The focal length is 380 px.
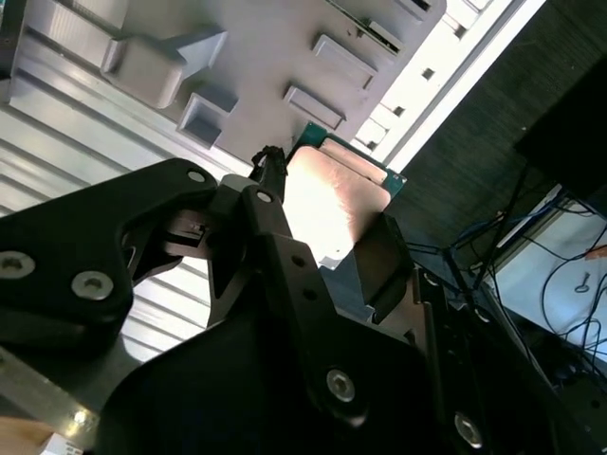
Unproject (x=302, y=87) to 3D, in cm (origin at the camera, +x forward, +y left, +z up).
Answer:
(33.0, 0.0, 12.0)

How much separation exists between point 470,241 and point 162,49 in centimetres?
125.4

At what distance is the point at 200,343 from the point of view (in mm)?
69

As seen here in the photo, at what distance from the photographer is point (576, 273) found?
1308mm

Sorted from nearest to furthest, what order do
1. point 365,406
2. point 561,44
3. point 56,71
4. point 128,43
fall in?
point 365,406
point 128,43
point 56,71
point 561,44

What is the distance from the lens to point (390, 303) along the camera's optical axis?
0.127m

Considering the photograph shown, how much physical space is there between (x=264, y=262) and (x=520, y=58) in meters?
1.265

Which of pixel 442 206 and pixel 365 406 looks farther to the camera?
pixel 442 206

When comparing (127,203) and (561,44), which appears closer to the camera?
(127,203)

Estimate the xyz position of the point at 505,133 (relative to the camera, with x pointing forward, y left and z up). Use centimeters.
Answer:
(118.5, -64.8, 29.1)

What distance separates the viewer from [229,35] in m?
0.311

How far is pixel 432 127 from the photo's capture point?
0.352 metres

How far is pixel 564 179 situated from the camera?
999 millimetres

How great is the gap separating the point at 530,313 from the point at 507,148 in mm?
651

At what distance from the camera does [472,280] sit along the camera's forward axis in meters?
1.365

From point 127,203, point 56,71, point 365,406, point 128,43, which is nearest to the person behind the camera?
point 365,406

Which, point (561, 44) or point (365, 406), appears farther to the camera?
point (561, 44)

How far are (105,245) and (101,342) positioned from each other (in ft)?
0.065

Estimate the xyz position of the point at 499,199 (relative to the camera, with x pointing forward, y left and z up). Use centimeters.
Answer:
(131.2, -69.2, 8.8)

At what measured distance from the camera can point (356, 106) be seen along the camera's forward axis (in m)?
0.337

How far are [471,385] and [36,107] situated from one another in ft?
1.383

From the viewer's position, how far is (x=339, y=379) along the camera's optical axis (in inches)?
2.60

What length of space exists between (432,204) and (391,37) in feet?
3.661
